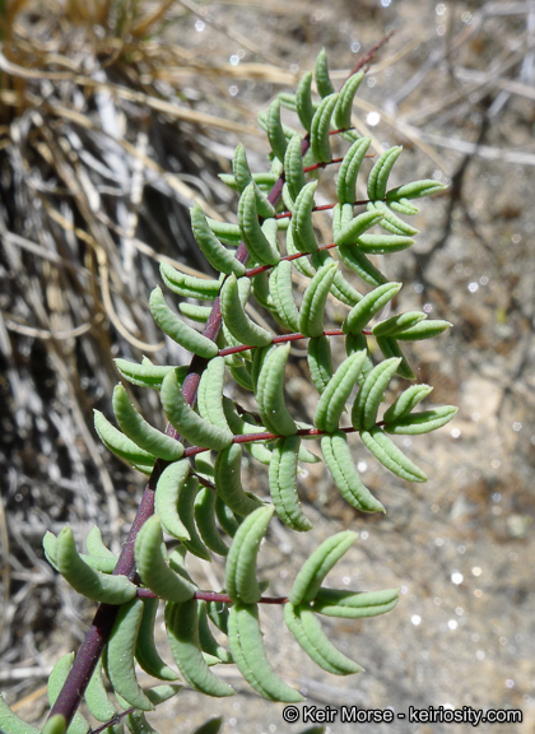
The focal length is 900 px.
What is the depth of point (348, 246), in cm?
12.6
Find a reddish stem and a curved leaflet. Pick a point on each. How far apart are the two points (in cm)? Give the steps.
Reddish stem: at (145, 507), depth ≈ 11.4 cm
Curved leaflet: at (126, 655), depth ≈ 10.7 cm
Gap in the image plane ≈ 1.7 cm
Depth gap = 11.4 − 10.7 = 0.7 cm
Straight-line distance = √(gap in the image plane² + depth gap²) = √(1.7² + 0.7²) = 1.8 cm
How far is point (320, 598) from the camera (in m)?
0.11
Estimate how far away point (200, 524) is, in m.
0.12
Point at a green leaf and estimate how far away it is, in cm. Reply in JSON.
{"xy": [354, 603], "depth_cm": 10.4}
